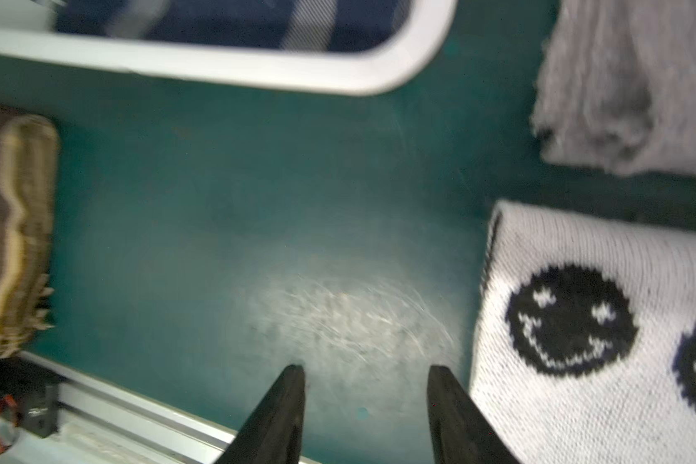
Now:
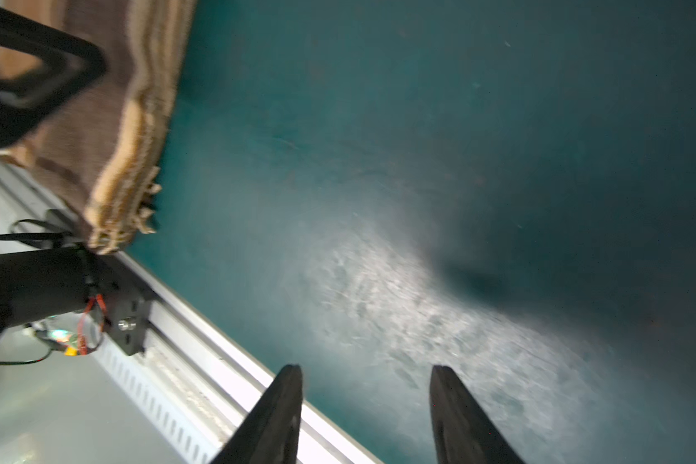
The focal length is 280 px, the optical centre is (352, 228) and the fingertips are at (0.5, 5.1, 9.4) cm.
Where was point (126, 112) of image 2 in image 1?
[9, 241]
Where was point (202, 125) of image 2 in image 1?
[79, 232]
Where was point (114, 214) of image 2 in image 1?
[10, 321]
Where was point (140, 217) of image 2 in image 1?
[36, 317]
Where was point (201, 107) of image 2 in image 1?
[75, 220]
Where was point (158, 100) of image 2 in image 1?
[37, 224]
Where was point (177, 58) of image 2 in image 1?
[49, 191]
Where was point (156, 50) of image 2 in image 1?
[28, 191]
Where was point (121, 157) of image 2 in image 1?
[10, 275]
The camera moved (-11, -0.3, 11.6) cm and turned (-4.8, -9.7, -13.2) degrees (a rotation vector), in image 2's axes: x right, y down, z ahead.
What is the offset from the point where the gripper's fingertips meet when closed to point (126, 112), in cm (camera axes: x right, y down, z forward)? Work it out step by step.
Match in image 1: (9, 241)
Lens distortion: small, but non-square pixels can throw off triangulation
Estimated depth ≈ 22.4 cm
Right of the camera ≈ -18.1 cm
Down from the camera ≈ -8.6 cm
From the fingertips = (right, down, depth) − fingertips = (-18.1, -8.6, 22.4) − (0.5, 5.1, 9.4) = (-18.6, -13.7, 13.0) cm
Is that point where the fingertips would close? no
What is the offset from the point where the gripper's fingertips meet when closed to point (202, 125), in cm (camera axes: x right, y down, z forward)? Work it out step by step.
Match in image 1: (79, 232)
Lens distortion: small
Corrected for the turn = (79, 232) rotated by (4.8, 9.7, 13.2) degrees = (164, 160)
Shift in x = 164 − 202 = -38 px
Pixels from centre = 164 − 352 = -188 px
Depth = (focal length × move right − pixels from centre × move ahead) ÷ shift = (280 × (-11) − (-188) × 11.6) ÷ (-38) = (-3080 − (-2180.8)) ÷ (-38) = -899.2 ÷ (-38) = 23.7 cm
Right of the camera ≈ -12.7 cm
Down from the camera ≈ -8.1 cm
From the fingertips = (right, down, depth) − fingertips = (-12.7, -8.1, 23.7) − (0.5, 5.1, 9.4) = (-13.2, -13.2, 14.3) cm
Is that point where the fingertips would close? no
